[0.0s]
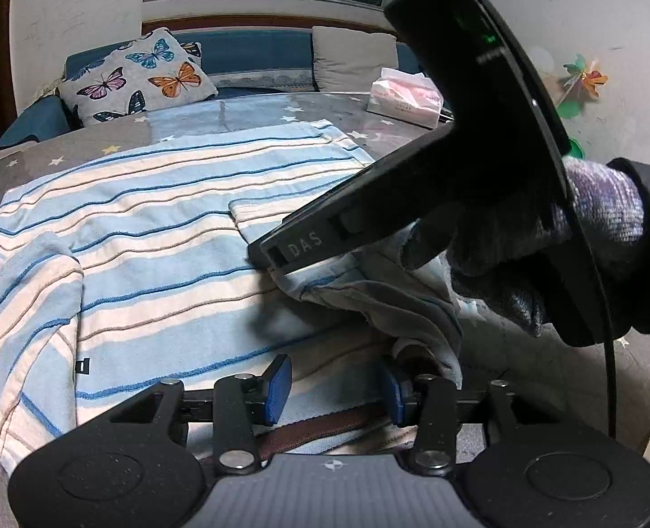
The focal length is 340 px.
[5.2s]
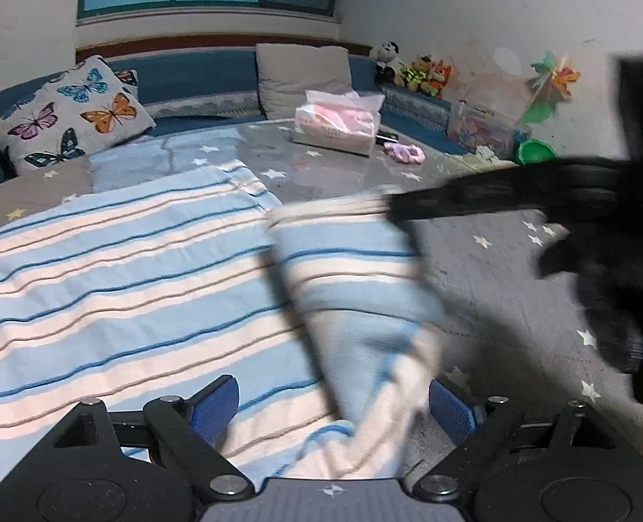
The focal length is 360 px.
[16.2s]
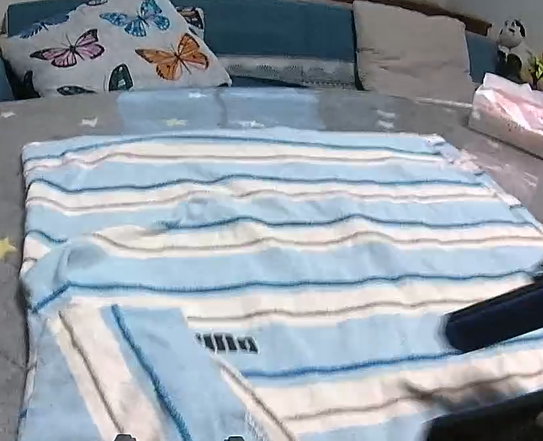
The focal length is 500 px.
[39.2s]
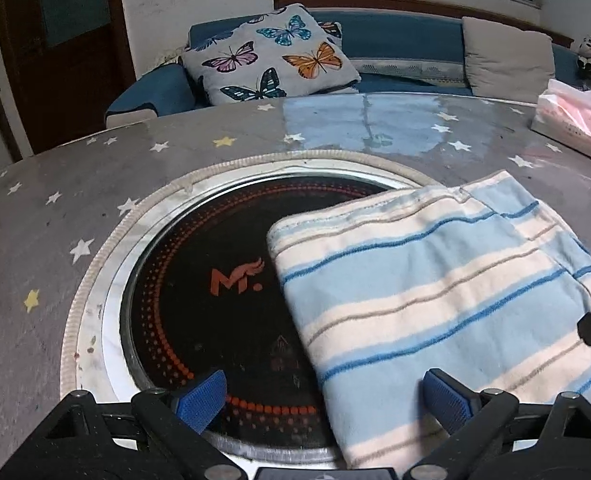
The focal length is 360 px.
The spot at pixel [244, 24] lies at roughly 135 cm from the camera.
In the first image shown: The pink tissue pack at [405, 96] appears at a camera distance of 49 cm.
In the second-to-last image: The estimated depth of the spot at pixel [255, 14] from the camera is 183 cm.
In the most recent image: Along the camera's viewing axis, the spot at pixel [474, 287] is 17 cm out.
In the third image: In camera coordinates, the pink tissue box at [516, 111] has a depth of 60 cm.
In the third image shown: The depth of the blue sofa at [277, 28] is 188 cm.
